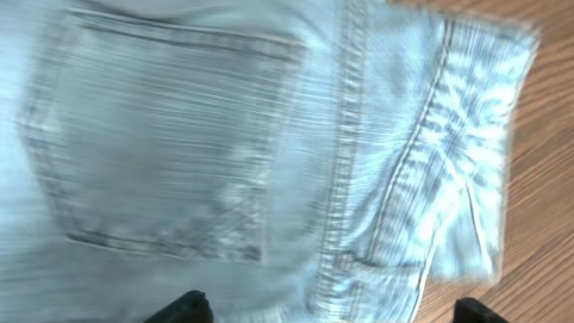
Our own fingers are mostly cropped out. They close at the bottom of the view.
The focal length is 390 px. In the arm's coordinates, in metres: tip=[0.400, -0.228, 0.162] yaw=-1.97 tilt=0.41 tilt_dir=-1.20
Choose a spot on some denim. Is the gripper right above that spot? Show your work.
Denim: pixel (238, 148)
Going straight down, the gripper lands at: (255, 181)
Gap right in the picture ≈ -0.011 m
Gap up in the picture ≈ 0.023 m
Picture right, in the arm's axes = (cos(yaw), sin(yaw)) = (cos(-1.97), sin(-1.97)) = (-0.389, -0.921)
Picture up, in the arm's axes = (-sin(yaw), cos(yaw)) = (0.921, -0.389)
Move = gap right · picture right + gap up · picture up = -0.011 · (-0.389, -0.921) + 0.023 · (0.921, -0.389) = (0.025, 0.001) m
Goal = tip + move = (0.400, -0.228) + (0.025, 0.001) = (0.425, -0.227) m
Length of the move = √(0.025² + 0.001²) = 0.025 m
Lined up (within 0.02 m)? 0.025 ≥ 0.02, so no
